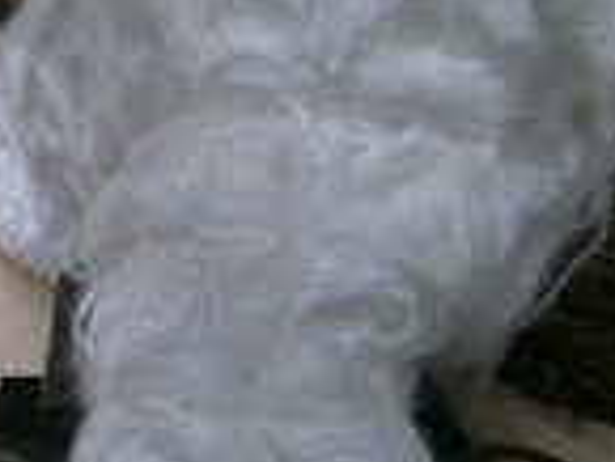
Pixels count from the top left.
What is the distance between the camera and the white terry towel located at (307, 197)? Tell me briefly.
Answer: Maybe 2.6 inches.
How far is pixel (231, 417) from where the picture was taken? Answer in a sentence.
Answer: The camera is 2.6 inches from pixel (231, 417).
Tell me if pixel (422, 150) is nearer to the camera than 1.7 inches. Answer yes or no.
Answer: no
Estimate, in the real 3D scene, the distance from pixel (214, 243) to the white terry towel located at (307, 197). Answer in a sentence.
Answer: I'd say 0.3 inches.
how far away is pixel (422, 324) from the camera in this shot
Answer in a sentence.
Answer: I'd say 2.7 inches.
